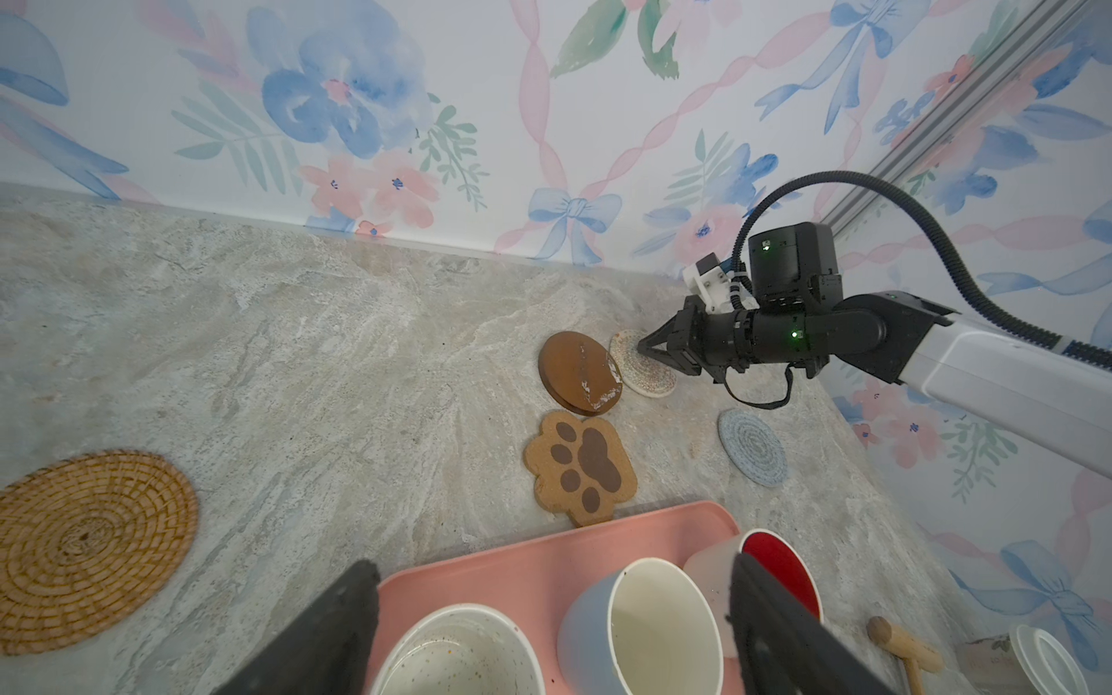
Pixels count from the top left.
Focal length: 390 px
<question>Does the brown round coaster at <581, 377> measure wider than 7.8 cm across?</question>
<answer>Yep</answer>
